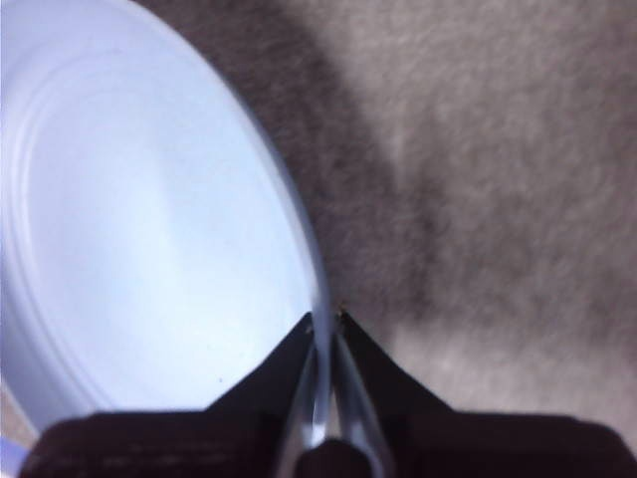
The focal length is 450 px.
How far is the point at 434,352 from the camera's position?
0.132m

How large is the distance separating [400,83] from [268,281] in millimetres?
73

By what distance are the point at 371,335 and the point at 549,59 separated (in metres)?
0.089

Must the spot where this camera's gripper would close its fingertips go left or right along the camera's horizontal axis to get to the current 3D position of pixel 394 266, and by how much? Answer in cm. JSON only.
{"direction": "right", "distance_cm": 1.9}

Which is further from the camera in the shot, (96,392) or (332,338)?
(96,392)

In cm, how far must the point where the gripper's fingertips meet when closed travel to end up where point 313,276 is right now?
2.2

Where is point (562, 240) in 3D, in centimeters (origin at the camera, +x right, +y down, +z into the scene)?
(5.7, 0.1, 10.8)

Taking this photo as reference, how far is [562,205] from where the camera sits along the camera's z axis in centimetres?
10.6

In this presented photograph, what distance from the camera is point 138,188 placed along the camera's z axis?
164 millimetres

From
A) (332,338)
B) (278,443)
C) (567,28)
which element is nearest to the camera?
(278,443)

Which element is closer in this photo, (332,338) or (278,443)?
(278,443)

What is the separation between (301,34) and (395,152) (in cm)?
4.3

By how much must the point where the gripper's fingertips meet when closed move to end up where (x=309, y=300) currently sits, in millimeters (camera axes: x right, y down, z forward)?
(-6, -11, 13)

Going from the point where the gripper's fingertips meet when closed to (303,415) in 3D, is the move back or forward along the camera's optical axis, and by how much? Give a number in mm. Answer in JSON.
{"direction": "back", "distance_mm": 28}

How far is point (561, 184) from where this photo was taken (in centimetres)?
10.5

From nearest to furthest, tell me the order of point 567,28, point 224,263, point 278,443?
point 278,443 → point 567,28 → point 224,263

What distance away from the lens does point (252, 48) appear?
13.5 centimetres

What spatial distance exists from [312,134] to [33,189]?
13.6cm

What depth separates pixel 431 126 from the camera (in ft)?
0.380

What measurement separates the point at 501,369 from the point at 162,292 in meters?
0.122

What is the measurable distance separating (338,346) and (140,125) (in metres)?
0.104

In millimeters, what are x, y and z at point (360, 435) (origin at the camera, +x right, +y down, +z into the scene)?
(7, 40, 91)

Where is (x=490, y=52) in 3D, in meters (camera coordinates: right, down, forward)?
(0.038, -0.043, 0.105)

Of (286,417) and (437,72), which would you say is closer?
(286,417)

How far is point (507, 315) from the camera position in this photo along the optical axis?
11.9cm

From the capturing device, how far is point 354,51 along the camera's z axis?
12.0 cm

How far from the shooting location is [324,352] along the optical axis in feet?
0.382
